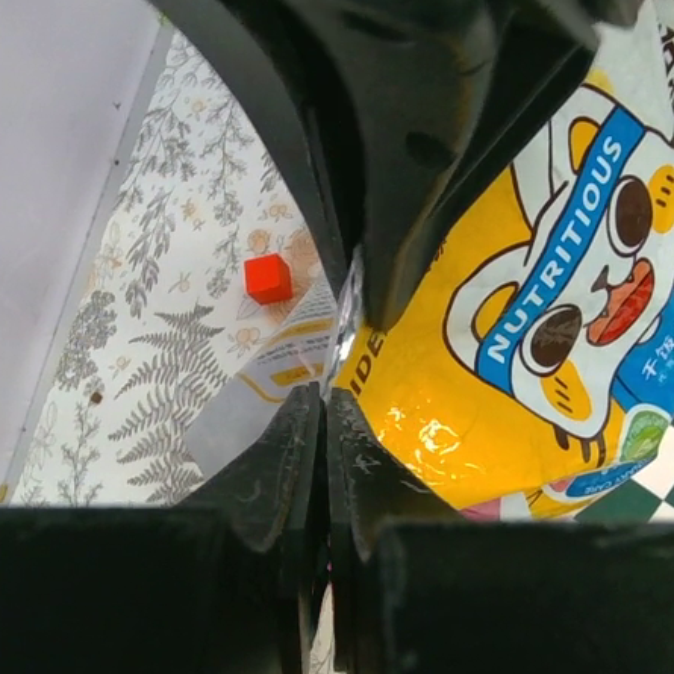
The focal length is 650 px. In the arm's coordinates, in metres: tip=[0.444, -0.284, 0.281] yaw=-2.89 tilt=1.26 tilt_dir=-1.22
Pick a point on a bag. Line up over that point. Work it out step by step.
Bag: at (535, 330)
Going straight down, the gripper lands at: (471, 508)
Offset right in the image ≈ 0.048 m
Offset up in the image ≈ 0.034 m
Image right, in the arm's axes = (cos(yaw), sin(yaw)) = (cos(-2.89), sin(-2.89)) = (-0.969, -0.249)
Image up, in the arm's axes = (-sin(yaw), cos(yaw)) = (0.249, -0.969)
Move = offset right × image right + offset up × image up = 0.048 × (-0.969, -0.249) + 0.034 × (0.249, -0.969) = (-0.038, -0.045) m
Target = tip + move = (0.444, -0.284) + (-0.038, -0.045) = (0.406, -0.329) m
Distance to move = √((-0.038)² + (-0.045)²) = 0.059 m
Lined up before moving (within 0.02 m)? 0.059 ≥ 0.02, so no
